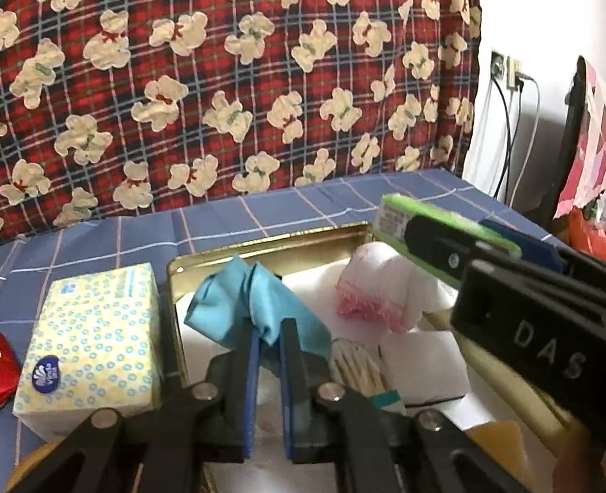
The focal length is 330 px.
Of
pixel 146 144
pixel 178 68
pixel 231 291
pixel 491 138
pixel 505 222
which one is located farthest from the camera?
pixel 491 138

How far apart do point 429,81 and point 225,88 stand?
390 millimetres

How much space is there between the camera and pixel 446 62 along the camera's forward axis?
0.526 meters

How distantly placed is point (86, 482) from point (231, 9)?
45.6cm

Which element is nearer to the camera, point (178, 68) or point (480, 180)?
point (178, 68)

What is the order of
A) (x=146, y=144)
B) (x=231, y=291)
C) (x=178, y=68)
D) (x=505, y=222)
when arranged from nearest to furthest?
(x=231, y=291), (x=178, y=68), (x=146, y=144), (x=505, y=222)

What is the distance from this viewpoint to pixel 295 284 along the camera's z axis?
0.292m

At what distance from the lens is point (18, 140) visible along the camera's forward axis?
0.267 m

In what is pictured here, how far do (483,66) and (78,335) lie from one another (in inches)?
34.05

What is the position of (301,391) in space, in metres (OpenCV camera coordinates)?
(0.000, 0.037, 0.078)

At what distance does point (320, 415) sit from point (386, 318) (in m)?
0.155

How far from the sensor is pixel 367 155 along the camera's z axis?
55.9 cm

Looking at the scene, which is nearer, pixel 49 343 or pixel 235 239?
pixel 49 343

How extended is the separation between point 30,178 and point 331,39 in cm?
47.0

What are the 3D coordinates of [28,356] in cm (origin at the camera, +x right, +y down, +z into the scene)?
(-17.0, 7.1, 14.1)

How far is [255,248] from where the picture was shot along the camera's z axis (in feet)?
0.911

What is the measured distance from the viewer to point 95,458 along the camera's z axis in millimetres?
46

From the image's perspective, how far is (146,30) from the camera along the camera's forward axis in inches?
11.44

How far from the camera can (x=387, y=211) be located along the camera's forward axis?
0.164 m

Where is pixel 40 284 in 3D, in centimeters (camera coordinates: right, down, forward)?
(-28.7, 4.2, 27.0)

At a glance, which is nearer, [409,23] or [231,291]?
[231,291]

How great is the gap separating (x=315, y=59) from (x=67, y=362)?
0.476 meters

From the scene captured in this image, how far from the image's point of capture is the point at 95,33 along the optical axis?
0.256 m
